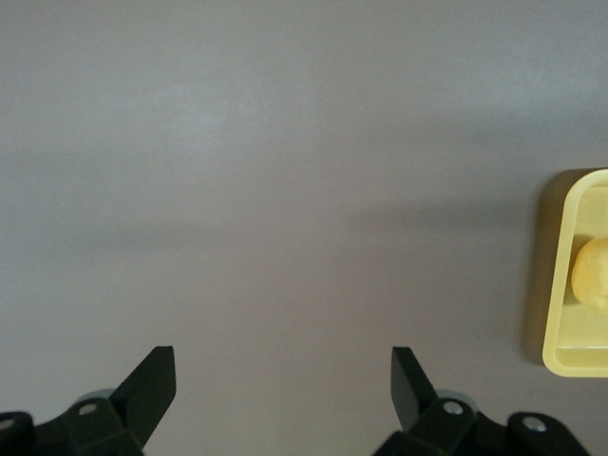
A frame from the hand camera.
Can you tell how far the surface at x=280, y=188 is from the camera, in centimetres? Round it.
Roughly 46 centimetres.
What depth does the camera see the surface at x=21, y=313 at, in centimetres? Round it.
About 56 centimetres from the camera.
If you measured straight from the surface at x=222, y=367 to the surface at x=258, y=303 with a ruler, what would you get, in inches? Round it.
Around 5 inches.
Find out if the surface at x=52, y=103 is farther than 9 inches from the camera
Yes
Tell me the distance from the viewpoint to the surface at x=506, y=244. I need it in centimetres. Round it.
The depth is 45 centimetres.
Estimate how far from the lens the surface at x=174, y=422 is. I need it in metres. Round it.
Around 0.58 metres.
